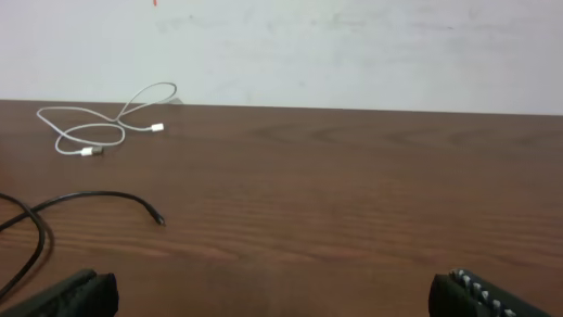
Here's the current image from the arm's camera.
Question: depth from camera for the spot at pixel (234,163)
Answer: roughly 45.5 centimeters

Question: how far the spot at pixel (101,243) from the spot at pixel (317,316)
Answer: roughly 21.0 centimeters

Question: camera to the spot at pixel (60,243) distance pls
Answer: roughly 32.5 centimeters

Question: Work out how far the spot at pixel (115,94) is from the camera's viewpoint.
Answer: roughly 61.0 centimeters

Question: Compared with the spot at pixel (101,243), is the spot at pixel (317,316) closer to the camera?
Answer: yes

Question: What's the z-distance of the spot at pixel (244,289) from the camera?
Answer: roughly 28.9 centimeters

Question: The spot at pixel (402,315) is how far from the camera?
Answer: roughly 27.3 centimeters

